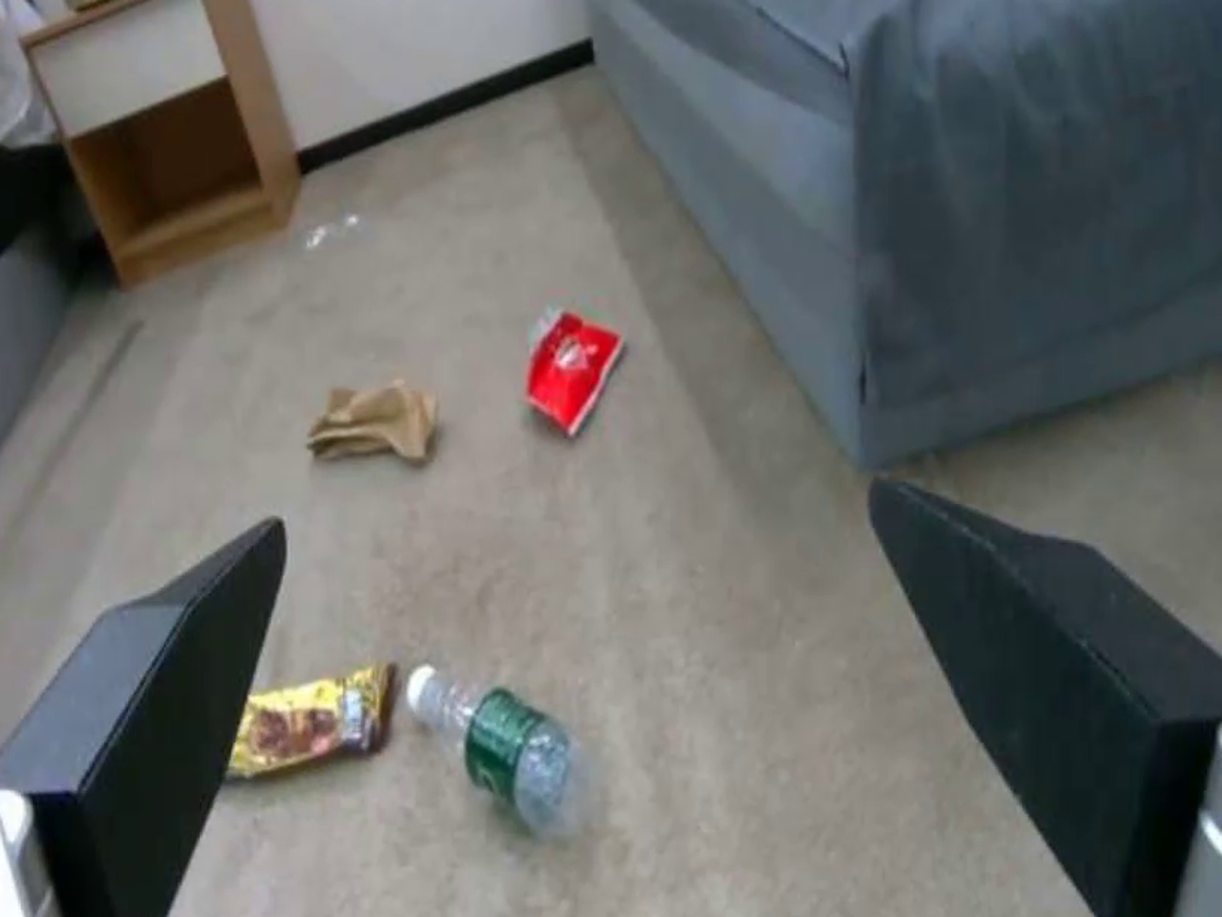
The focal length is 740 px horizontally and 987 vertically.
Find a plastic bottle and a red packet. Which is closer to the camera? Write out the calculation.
Plastic bottle: at (519, 755), depth ~ 51.7 cm
Red packet: at (574, 352), depth ~ 91.6 cm
Depths: 51.7 < 91.6
Closer to the camera: plastic bottle
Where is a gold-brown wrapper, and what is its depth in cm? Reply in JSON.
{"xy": [295, 725], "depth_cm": 66.2}
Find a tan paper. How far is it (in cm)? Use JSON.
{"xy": [395, 416], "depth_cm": 91.8}
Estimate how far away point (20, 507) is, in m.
1.132
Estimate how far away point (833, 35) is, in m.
0.561
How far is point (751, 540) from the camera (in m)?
0.682
